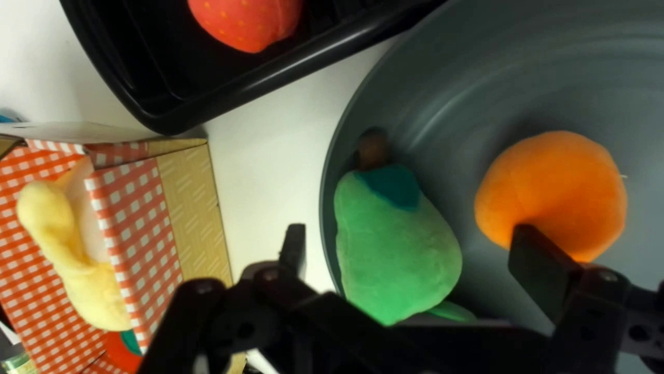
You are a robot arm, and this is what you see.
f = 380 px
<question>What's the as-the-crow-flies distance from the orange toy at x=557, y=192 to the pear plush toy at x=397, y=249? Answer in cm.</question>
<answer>My estimate is 6.3 cm.</answer>
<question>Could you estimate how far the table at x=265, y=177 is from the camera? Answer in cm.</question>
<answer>Looks like 26.2 cm.</answer>
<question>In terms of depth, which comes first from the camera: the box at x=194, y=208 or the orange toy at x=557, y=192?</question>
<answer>Looks like the orange toy.</answer>
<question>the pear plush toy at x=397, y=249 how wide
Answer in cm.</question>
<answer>5.0 cm wide.</answer>
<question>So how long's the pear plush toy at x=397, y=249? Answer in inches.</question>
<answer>2.8 in, roughly.</answer>
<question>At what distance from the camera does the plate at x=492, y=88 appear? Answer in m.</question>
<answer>Depth: 0.161 m.</answer>
